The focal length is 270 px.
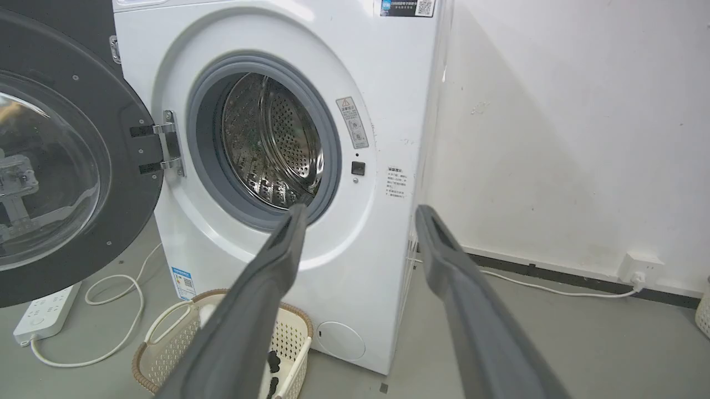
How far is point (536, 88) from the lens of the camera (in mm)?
746

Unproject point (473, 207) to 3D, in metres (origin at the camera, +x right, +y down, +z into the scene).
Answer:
(0.401, 0.038, 0.915)

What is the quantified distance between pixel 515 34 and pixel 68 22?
1363mm

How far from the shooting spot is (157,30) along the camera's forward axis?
1.524ft

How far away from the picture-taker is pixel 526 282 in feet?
2.956

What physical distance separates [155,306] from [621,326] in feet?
4.329

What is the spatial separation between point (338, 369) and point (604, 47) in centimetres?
103.0

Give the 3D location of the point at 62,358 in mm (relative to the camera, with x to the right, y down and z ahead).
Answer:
(-685, 384, 592)

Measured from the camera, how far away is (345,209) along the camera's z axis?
1.577 ft

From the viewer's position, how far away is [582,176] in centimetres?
78.1

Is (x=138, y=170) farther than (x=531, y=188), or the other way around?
(x=531, y=188)

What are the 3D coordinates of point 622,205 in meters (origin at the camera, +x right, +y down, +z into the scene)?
(0.787, 0.029, 0.771)

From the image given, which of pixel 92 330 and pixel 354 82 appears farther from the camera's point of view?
pixel 92 330

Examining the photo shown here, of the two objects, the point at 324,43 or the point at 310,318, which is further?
the point at 310,318

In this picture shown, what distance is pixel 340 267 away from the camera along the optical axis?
50.7 cm

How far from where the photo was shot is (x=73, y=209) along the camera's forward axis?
45.7 cm

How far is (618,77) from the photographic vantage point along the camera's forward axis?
2.217ft

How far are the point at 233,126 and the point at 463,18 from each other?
68.1 centimetres

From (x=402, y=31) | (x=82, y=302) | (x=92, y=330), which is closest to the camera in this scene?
(x=402, y=31)

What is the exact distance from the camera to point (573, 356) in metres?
0.654

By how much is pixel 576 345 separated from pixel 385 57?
85.0 cm

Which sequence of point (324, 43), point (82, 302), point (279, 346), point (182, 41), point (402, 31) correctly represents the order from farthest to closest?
point (82, 302) > point (279, 346) > point (182, 41) > point (324, 43) > point (402, 31)

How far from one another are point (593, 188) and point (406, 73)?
2.546ft
